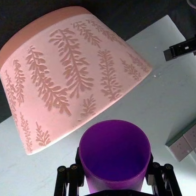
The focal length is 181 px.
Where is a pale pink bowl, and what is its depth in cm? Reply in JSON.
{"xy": [64, 81], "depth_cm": 11.1}
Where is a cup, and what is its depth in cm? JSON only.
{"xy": [114, 155], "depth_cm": 16.6}
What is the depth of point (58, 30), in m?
0.12
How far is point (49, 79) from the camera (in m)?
0.11
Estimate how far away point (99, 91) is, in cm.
11.0
